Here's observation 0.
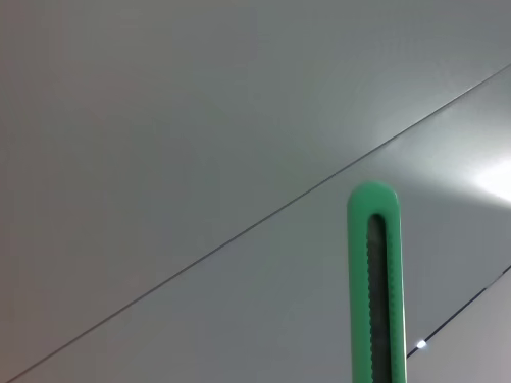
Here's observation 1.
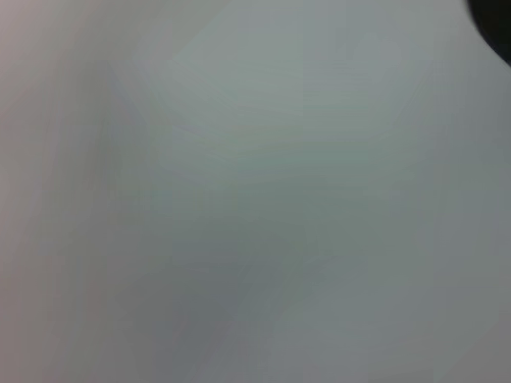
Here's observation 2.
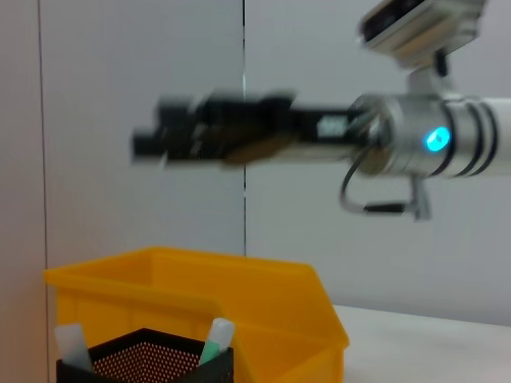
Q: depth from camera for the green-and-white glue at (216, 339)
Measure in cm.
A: 35 centimetres from the camera.
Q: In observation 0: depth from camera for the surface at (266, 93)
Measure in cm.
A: It's about 51 centimetres away.
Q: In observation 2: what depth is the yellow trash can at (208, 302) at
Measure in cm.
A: Roughly 43 centimetres from the viewpoint.
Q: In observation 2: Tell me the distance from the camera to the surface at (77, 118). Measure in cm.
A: Roughly 60 centimetres from the viewpoint.
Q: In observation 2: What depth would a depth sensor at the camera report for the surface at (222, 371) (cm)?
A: About 35 centimetres.
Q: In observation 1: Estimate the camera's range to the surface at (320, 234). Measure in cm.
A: Somewhere near 27 centimetres.
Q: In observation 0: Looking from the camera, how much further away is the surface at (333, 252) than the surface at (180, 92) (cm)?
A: Looks like 22 centimetres.
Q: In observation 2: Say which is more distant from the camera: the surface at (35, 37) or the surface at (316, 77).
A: The farther one is the surface at (316, 77).
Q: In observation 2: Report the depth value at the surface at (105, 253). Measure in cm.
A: The camera is 64 centimetres from the surface at (105, 253).
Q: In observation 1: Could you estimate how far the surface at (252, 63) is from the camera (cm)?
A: It's 29 centimetres away.
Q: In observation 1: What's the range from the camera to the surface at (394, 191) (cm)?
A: Roughly 27 centimetres from the viewpoint.
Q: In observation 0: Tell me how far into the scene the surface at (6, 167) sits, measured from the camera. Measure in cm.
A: Roughly 39 centimetres.
